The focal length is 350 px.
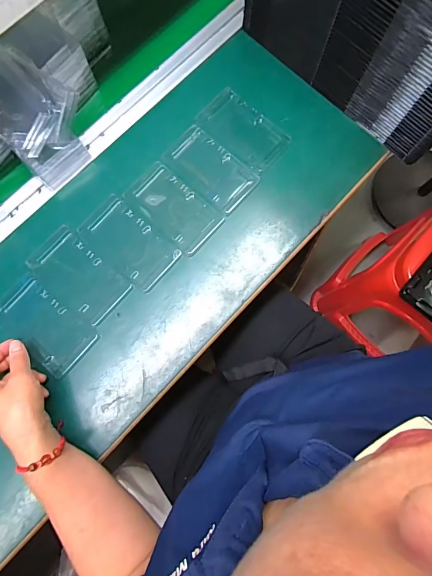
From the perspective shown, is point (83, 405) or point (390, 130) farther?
point (390, 130)

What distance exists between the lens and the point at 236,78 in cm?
52.5

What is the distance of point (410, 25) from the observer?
14.77 inches

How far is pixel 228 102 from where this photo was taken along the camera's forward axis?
518 mm

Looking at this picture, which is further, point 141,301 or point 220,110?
point 220,110

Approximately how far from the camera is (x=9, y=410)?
372mm

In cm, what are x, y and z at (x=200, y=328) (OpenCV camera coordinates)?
(-2.0, 5.3, 46.0)

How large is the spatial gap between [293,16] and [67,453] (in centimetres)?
61.0

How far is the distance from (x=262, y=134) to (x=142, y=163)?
0.585 feet

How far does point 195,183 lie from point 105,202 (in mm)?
125

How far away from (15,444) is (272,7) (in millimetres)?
622

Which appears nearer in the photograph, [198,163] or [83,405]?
[83,405]

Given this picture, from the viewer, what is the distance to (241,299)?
1.545 ft

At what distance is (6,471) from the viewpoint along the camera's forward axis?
0.427m

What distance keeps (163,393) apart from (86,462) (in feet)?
0.370

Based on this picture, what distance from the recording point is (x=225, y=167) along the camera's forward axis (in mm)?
503

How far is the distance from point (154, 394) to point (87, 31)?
1.668 ft

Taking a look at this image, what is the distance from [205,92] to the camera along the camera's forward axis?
53.1 cm

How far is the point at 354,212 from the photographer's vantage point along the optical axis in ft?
4.069

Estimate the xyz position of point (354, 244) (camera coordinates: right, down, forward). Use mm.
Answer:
(479, -150, 1222)

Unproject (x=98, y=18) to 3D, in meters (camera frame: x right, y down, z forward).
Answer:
(-0.167, -0.384, 0.505)
